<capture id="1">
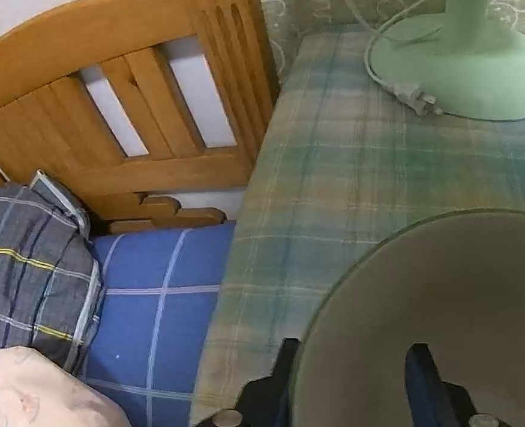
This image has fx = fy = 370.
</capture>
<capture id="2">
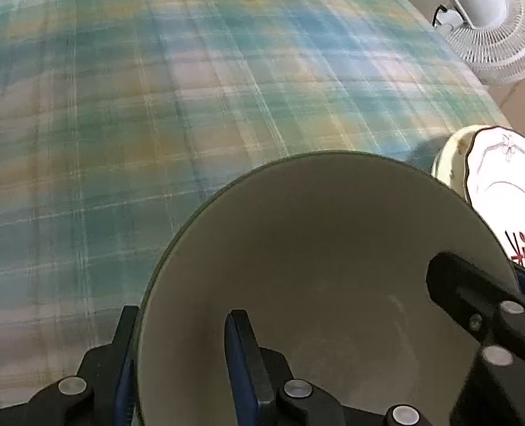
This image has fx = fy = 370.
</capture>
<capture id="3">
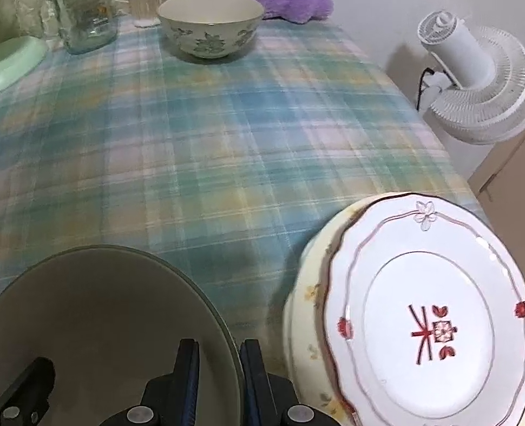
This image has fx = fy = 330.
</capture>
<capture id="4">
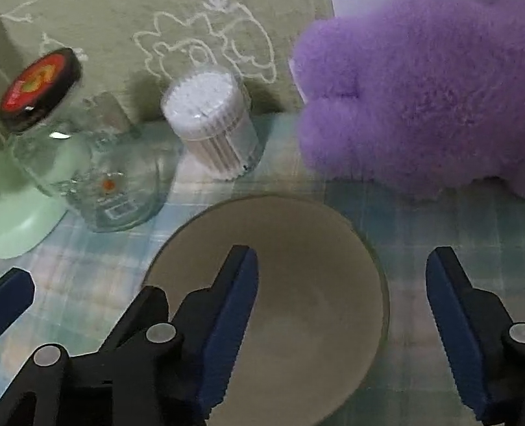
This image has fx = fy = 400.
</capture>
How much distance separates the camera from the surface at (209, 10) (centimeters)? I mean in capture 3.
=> about 37.1 centimetres
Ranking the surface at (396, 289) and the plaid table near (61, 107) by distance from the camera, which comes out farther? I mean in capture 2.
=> the plaid table near (61, 107)
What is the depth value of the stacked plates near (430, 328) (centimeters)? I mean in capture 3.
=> about 19.0 centimetres
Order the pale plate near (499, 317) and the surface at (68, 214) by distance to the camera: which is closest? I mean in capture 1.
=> the pale plate near (499, 317)
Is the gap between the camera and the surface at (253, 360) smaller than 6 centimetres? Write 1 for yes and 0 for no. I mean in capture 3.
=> 0
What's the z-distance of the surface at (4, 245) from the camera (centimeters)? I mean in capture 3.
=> about 20.8 centimetres
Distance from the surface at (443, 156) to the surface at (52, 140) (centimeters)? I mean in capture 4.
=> about 25.0 centimetres
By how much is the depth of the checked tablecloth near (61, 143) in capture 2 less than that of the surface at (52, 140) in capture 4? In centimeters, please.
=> 4.1 centimetres
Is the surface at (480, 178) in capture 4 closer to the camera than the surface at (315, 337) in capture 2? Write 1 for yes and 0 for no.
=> 0
